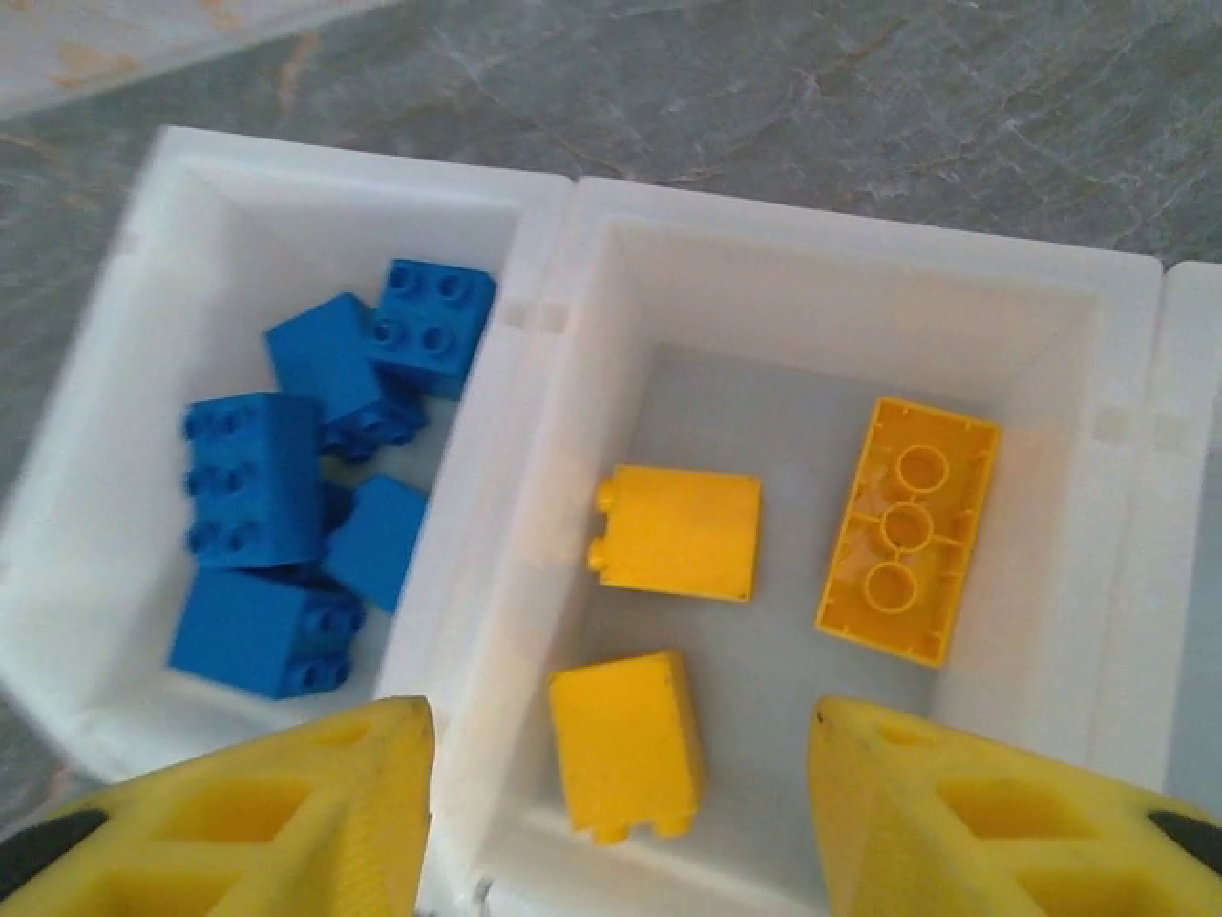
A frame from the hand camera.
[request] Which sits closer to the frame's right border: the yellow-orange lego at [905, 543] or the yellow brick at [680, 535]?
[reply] The yellow-orange lego
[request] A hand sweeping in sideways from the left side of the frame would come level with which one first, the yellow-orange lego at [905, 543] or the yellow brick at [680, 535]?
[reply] The yellow brick
